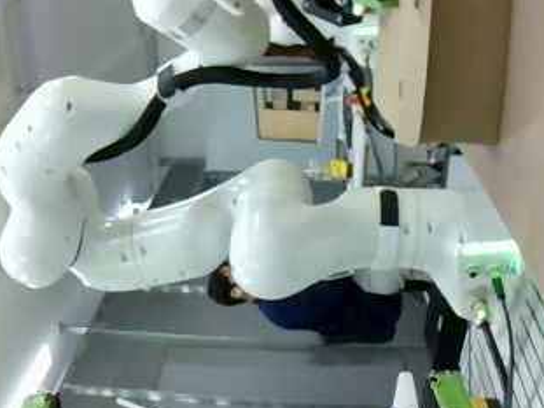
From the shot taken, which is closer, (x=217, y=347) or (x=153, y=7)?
(x=153, y=7)

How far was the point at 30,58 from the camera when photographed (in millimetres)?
3525

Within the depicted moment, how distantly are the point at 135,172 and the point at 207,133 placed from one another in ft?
2.475

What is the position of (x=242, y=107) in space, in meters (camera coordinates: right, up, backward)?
(-0.228, 0.762, -5.012)

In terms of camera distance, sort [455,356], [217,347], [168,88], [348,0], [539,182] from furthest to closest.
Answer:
[217,347], [455,356], [168,88], [348,0], [539,182]

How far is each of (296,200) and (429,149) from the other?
179.2cm

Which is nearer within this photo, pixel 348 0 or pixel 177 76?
pixel 348 0

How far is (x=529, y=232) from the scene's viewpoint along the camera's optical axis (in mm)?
459

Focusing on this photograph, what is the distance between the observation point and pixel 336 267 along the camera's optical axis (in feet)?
2.699

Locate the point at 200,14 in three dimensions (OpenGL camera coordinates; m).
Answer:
(-0.080, 0.219, -0.712)

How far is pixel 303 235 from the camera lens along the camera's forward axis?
2.599ft

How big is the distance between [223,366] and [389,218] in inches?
133.87

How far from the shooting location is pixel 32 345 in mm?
3460

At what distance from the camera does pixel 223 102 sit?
5.016 meters

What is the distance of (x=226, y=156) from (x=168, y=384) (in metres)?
2.021

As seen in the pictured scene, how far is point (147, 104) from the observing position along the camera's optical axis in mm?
801

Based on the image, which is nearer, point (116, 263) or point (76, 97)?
point (76, 97)

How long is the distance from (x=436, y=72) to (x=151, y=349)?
3.901 m

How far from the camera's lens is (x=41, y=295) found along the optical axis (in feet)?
11.883

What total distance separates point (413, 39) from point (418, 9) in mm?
28

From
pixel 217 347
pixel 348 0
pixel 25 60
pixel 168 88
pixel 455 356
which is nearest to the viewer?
pixel 348 0

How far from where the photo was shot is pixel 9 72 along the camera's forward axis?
3242mm

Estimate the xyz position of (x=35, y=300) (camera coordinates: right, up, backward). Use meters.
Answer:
(-1.387, -0.565, -3.551)
